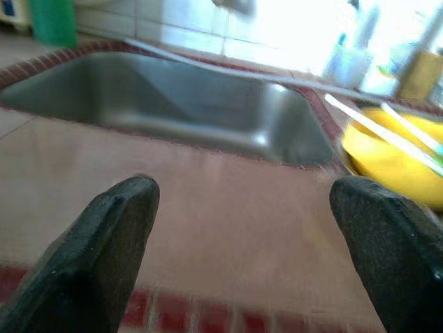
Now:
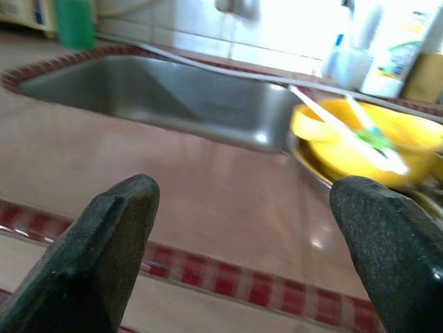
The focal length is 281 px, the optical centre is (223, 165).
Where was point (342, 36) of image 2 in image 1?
[344, 35]
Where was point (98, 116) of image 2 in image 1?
[113, 135]
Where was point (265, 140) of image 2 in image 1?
[263, 142]
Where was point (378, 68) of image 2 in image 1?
[378, 67]
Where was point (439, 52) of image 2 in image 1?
[431, 51]
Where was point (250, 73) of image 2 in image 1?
[249, 73]
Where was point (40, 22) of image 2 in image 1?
[10, 13]
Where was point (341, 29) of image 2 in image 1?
[343, 28]
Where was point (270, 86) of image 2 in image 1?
[270, 86]
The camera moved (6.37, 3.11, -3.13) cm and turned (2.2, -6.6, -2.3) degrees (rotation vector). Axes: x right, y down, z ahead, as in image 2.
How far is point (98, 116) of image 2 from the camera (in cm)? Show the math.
In image 1: (113, 135)
Lens distortion: small
With the camera's turn undone = (113, 135) rotated by (-2.2, 6.6, 2.3) degrees = (150, 143)
Shift in x = 150 - 98 = 52 px
Pixels from centre = 150 - 223 = -73 px
Depth = (focal length * move right - pixels from centre * move ahead) / shift = (281 * 6.37 - (-73) * (-3.13)) / 52 = (1789.97 - 228.49) / 52 = 1561.48 / 52 = 30.0 cm
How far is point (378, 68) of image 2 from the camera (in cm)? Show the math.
In image 1: (378, 67)
Lens distortion: small
With the camera's turn undone = (378, 67) rotated by (-2.2, 6.6, 2.3) degrees = (425, 79)
Shift in x = 425 - 378 = 47 px
Pixels from centre = 425 - 223 = 202 px
Depth = (focal length * move right - pixels from centre * move ahead) / shift = (281 * 6.37 - 202 * (-3.13)) / 47 = (1789.97 - (-632.26)) / 47 = 2422.23 / 47 = 51.5 cm
